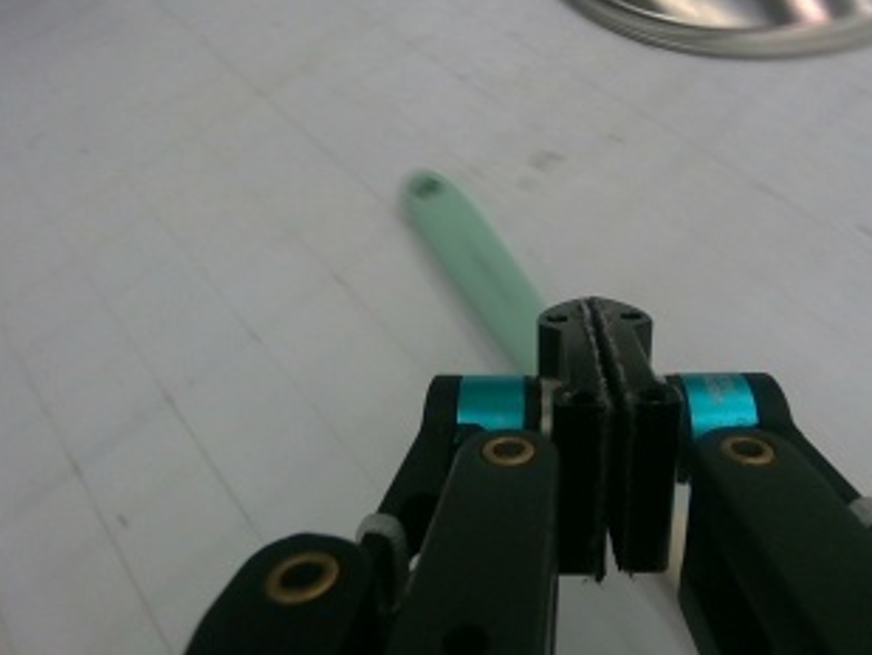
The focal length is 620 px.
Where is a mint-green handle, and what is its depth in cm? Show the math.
Location: (455, 232)
Edge pixels: (458, 284), (507, 249)
Span in pixels = sqrt((507 - 458)^2 + (284 - 249)^2) = 60 px
True span: about 1.5 cm
Depth = focal length * true span / span in pixels = 620 * 1.5 / 60 = 15.5 cm
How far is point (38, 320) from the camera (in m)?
0.158
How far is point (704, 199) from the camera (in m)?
0.158
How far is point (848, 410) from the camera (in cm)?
12.7
